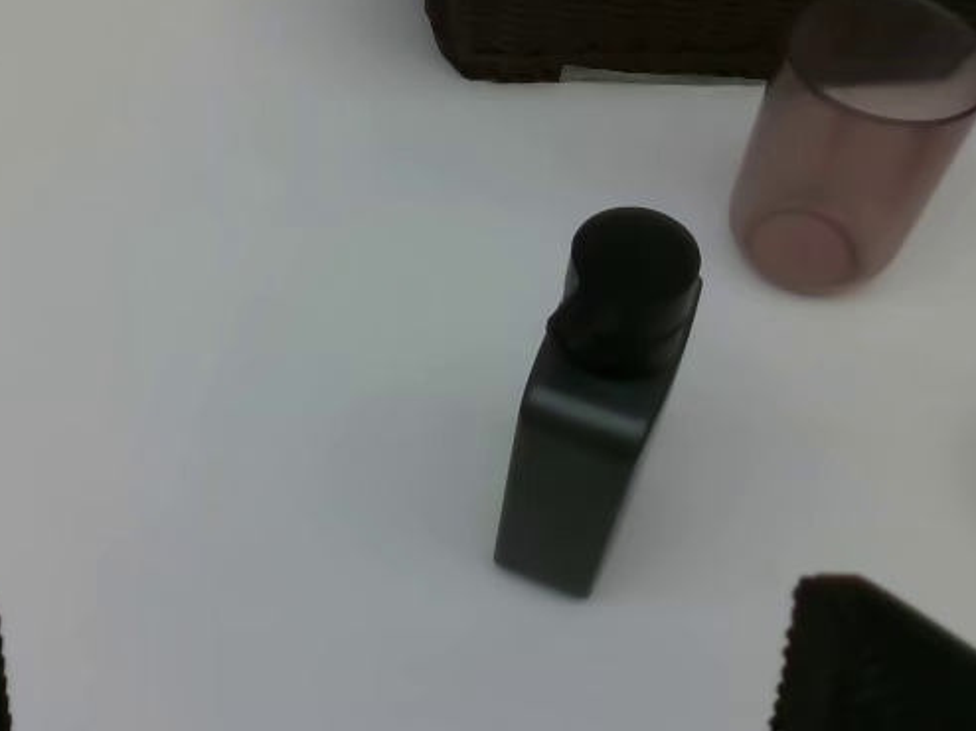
The side-to-side move that centers the gripper on the pump bottle at (597, 421) is 6.0 cm to the right.
Looking down the gripper's axis, the fingertips are behind the pump bottle at (597, 421) by 17.5 cm.
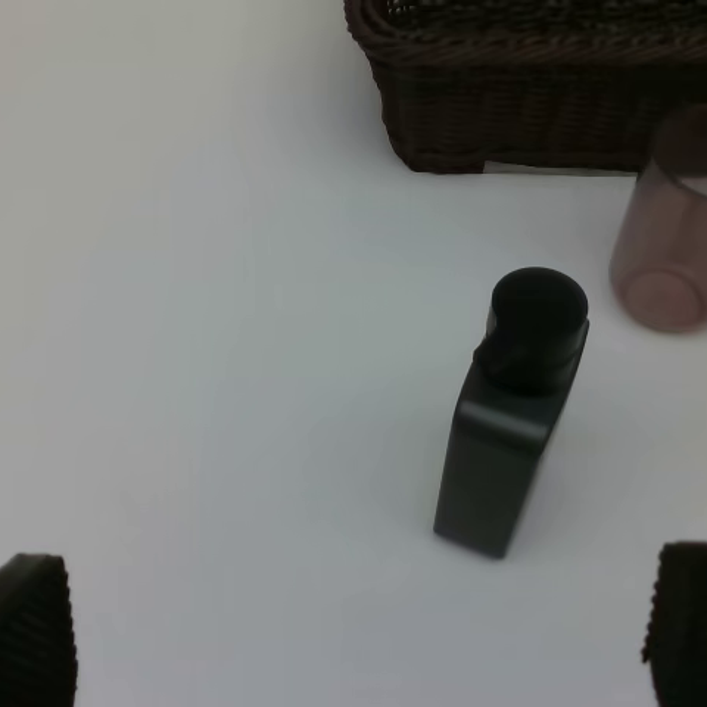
The side-to-side move that centers the gripper on the dark green pump bottle is 5.6 cm to the right.
Looking down the gripper's axis, the fingertips are behind the dark green pump bottle by 16.4 cm.
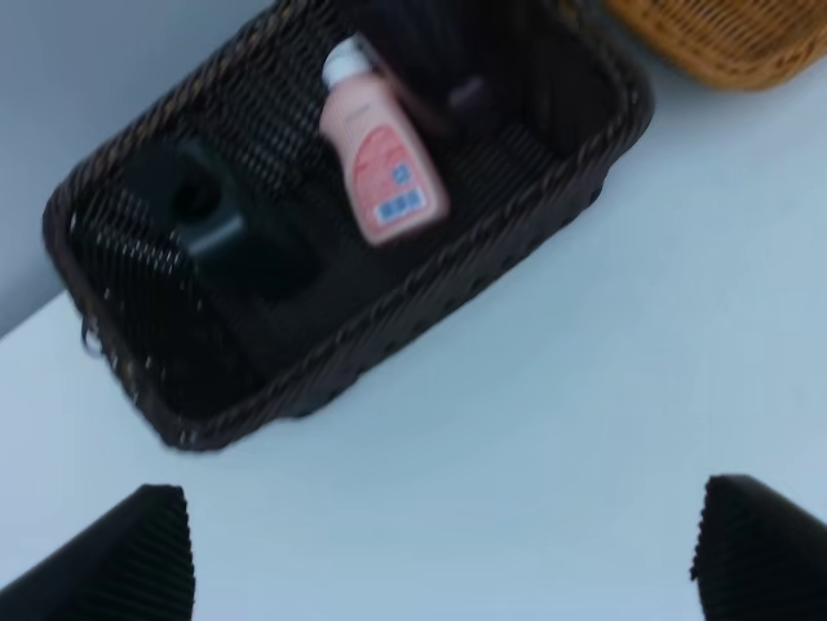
The side-to-side move that centers the gripper on the pink bottle is 2.3 cm to the left.
Looking down the gripper's axis, the fingertips are behind the pink bottle by 33.4 cm.
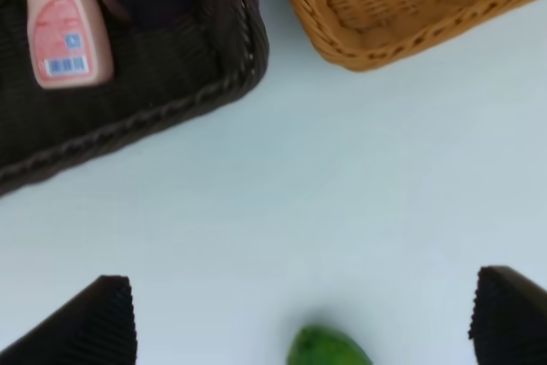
The side-to-side move that centers the gripper on the pink bottle at (63, 18) is 15.1 cm to the left.
Looking down the gripper's axis, the fingertips are behind the pink bottle at (63, 18) by 26.4 cm.
